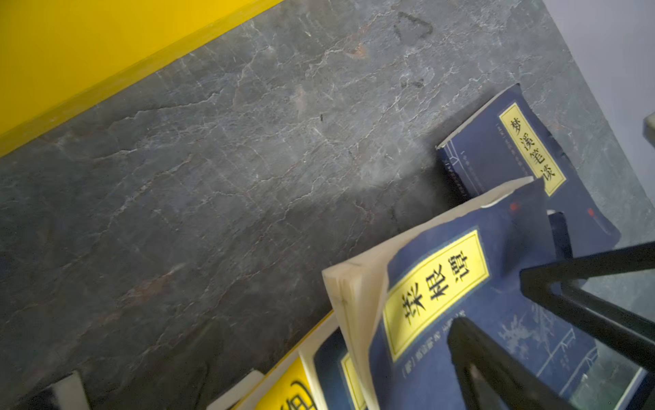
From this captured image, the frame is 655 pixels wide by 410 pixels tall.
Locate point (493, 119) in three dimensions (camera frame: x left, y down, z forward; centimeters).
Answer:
(-16.1, -7.6, 22.8)

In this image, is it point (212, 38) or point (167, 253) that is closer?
point (167, 253)

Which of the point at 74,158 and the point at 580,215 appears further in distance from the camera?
the point at 580,215

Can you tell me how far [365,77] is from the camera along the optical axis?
21.5 centimetres

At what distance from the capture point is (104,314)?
136 mm

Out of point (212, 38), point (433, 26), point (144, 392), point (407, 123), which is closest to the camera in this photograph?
point (144, 392)

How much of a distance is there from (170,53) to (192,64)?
1.4 centimetres

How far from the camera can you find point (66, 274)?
5.29 inches

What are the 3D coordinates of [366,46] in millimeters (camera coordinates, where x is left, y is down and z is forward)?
(-33, -139, 221)

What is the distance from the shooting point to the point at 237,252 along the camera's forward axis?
0.160 m

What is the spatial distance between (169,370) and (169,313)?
0.318 feet

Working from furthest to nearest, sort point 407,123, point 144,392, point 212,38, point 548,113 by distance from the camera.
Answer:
point 548,113 → point 407,123 → point 212,38 → point 144,392

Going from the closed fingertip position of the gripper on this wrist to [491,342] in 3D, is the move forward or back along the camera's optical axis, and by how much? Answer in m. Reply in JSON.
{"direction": "back", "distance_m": 0.017}

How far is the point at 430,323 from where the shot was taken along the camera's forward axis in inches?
4.43

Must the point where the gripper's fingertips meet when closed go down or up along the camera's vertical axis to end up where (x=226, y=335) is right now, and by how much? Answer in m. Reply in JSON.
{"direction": "down", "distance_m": 0.031}

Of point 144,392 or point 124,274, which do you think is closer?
point 144,392

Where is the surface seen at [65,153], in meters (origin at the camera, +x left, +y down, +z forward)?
(0.168, -0.028, 0.144)

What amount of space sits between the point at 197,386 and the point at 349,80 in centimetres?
21.8

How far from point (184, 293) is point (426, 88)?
0.865 feet

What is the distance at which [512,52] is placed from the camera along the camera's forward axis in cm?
27.9

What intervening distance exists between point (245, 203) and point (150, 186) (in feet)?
0.199

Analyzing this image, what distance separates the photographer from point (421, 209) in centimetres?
20.6

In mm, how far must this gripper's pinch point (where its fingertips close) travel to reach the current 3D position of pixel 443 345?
63

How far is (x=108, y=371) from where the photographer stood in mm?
132

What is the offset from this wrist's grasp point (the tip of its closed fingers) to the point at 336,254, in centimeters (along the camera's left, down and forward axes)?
(-0.4, -1.2, 8.4)

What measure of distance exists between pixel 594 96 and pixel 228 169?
1.528 ft

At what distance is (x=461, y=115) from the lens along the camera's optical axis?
0.784 feet
